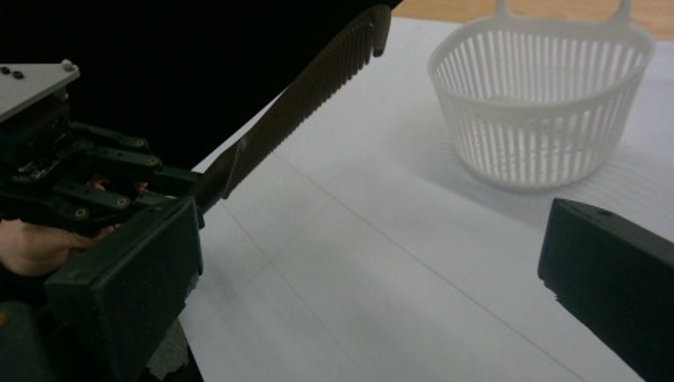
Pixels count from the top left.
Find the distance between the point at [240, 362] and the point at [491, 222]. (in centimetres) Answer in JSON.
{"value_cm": 24.0}
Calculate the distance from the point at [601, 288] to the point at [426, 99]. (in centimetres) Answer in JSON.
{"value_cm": 35.3}
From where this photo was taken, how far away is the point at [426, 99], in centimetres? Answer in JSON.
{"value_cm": 40.1}
